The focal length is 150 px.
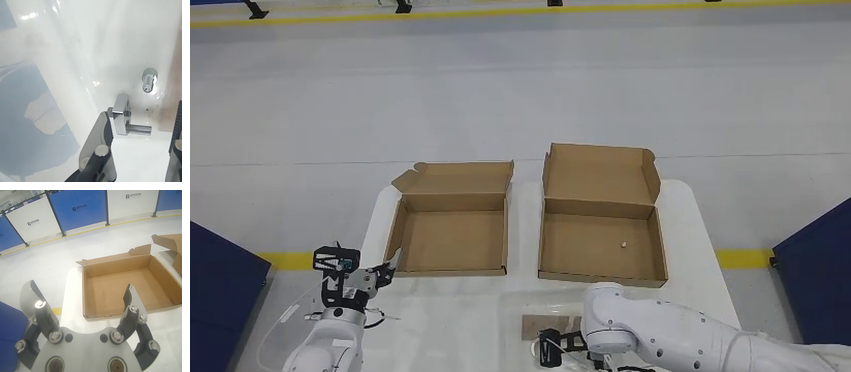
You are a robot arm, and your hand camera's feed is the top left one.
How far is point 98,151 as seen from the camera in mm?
86

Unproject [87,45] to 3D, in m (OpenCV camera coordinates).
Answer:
(-0.001, -0.035, 0.125)

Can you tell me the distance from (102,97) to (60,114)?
6.0 cm

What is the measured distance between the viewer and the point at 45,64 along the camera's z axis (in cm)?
14.9

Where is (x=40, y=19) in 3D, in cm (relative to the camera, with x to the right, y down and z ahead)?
(-3.4, -5.0, 12.5)

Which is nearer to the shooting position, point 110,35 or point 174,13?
point 174,13

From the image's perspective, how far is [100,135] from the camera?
101mm

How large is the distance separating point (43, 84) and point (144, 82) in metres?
0.098

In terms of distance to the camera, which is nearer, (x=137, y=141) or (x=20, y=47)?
(x=20, y=47)

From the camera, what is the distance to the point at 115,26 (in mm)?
109

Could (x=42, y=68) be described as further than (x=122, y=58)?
Yes

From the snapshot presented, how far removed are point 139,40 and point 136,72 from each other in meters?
0.026

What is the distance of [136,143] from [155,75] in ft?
0.356

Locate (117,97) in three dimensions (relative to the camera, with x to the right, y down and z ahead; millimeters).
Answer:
(26, 5, 141)

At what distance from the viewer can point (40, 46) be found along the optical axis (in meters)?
0.139

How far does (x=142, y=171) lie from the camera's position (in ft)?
0.764

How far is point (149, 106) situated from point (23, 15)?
125 mm

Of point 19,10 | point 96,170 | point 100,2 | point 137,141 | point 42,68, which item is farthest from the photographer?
point 137,141

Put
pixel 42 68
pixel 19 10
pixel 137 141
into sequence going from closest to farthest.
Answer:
pixel 19 10 < pixel 42 68 < pixel 137 141

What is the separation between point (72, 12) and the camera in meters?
0.114

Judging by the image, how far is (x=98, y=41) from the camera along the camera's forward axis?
120mm

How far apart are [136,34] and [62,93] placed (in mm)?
94

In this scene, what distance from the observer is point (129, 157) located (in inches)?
8.43
